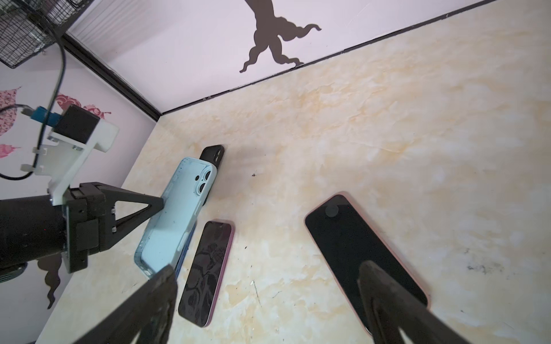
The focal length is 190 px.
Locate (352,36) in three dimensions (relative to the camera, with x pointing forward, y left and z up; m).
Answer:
(0.464, -0.205, 0.287)

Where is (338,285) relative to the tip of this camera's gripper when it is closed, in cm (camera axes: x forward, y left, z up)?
(14.1, -8.8, -9.0)

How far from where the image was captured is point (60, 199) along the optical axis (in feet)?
0.61

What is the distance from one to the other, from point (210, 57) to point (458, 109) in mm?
591

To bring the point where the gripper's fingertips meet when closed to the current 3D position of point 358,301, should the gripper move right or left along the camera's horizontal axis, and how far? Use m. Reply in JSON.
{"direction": "right", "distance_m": 0.104}

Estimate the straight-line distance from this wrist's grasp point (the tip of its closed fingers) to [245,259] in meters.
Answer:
0.25

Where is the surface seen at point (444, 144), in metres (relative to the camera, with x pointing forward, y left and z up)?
(0.263, -0.242, 0.025)

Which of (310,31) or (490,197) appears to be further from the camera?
(310,31)

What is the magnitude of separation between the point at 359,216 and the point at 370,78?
0.875ft

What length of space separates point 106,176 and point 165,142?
0.24 metres

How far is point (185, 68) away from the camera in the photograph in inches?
24.93

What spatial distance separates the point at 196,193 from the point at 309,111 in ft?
0.92

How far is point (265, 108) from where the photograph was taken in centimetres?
49.1

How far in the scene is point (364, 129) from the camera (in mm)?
331

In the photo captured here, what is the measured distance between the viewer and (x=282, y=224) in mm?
317

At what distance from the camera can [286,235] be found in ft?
1.00

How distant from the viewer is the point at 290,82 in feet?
1.62

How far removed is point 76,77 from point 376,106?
2.901ft

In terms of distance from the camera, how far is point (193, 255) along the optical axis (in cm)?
37.1

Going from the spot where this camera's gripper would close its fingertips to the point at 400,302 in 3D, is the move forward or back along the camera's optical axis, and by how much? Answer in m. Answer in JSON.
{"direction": "back", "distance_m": 0.027}

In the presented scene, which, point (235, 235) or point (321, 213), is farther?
point (235, 235)

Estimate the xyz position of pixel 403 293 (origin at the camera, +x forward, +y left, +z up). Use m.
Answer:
(0.069, -0.049, -0.044)

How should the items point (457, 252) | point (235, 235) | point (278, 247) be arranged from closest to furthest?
point (457, 252) < point (278, 247) < point (235, 235)

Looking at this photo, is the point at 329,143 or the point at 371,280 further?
the point at 329,143

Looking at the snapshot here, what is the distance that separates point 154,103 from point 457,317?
96.6cm

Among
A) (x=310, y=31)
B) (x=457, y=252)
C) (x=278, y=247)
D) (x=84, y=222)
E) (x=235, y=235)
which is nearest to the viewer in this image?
(x=84, y=222)

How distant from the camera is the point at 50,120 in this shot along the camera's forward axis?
0.18 meters
